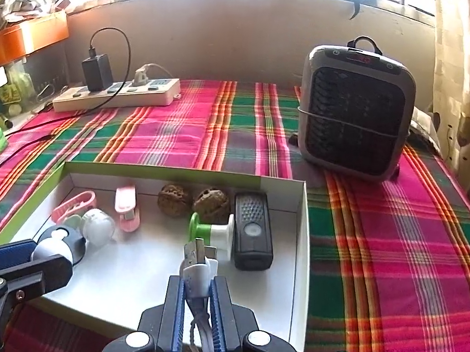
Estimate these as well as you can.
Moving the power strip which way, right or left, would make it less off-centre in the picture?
right
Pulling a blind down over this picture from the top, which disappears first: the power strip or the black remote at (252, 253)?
the power strip
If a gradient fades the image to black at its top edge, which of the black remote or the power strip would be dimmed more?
the power strip
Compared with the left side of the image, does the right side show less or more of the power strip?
less
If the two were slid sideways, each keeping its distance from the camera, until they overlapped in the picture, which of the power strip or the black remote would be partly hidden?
the power strip
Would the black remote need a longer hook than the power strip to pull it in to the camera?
no
